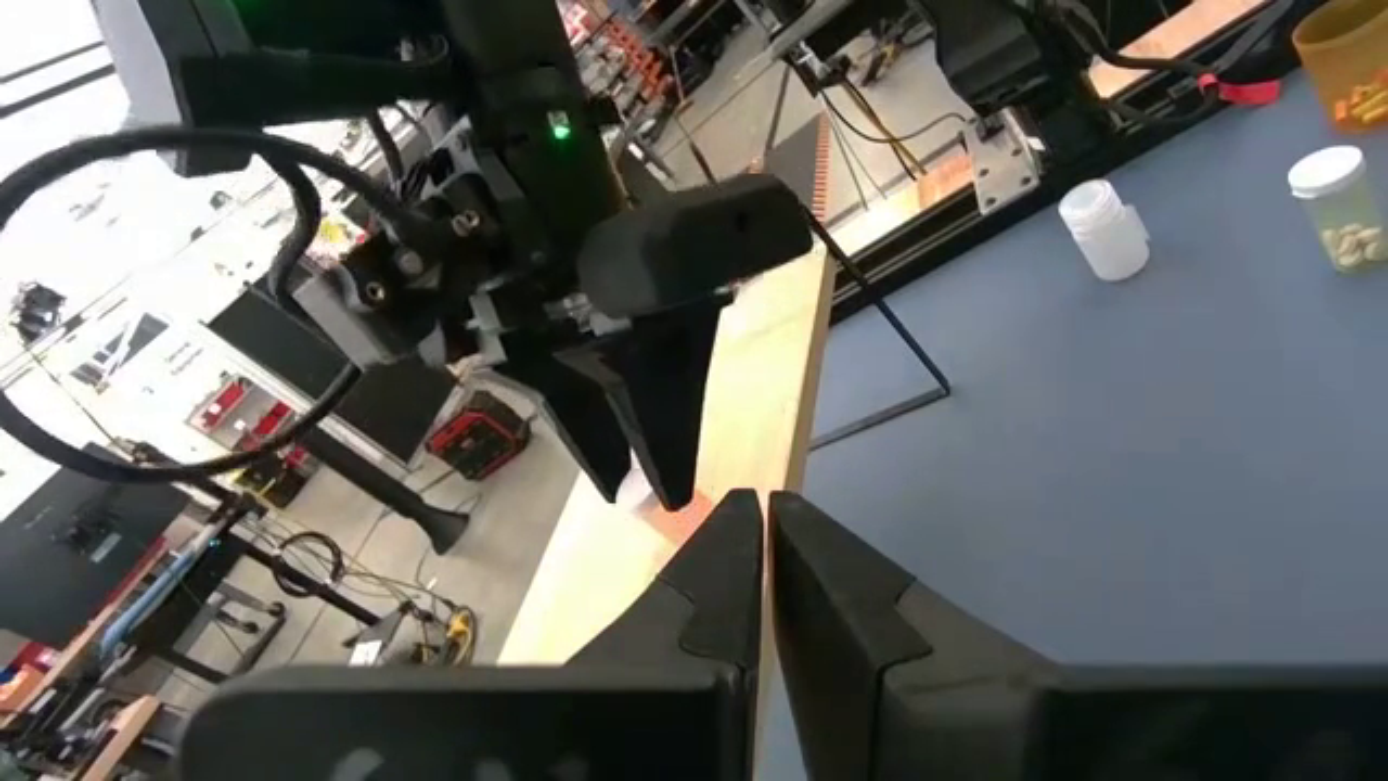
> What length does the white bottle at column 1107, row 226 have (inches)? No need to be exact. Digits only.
3
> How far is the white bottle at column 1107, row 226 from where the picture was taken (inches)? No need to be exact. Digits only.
17
